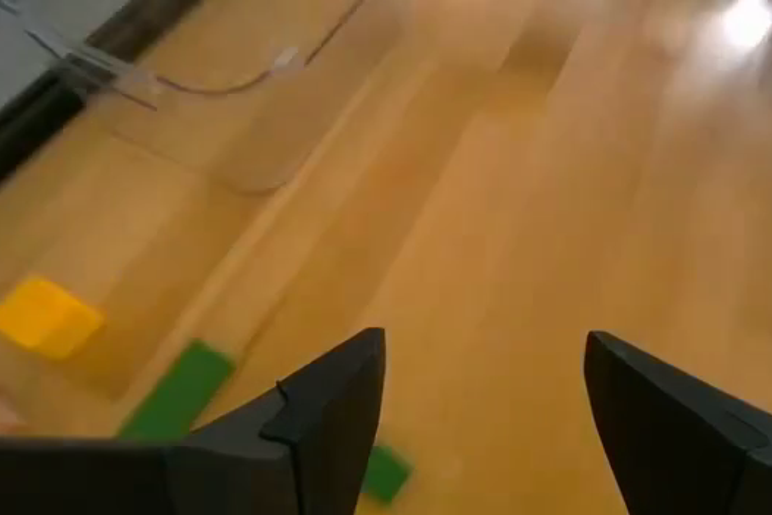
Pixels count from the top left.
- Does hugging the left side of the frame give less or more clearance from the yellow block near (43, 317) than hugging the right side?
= less
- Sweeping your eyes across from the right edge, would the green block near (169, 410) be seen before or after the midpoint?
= after
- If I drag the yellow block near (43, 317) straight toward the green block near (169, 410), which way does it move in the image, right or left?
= right
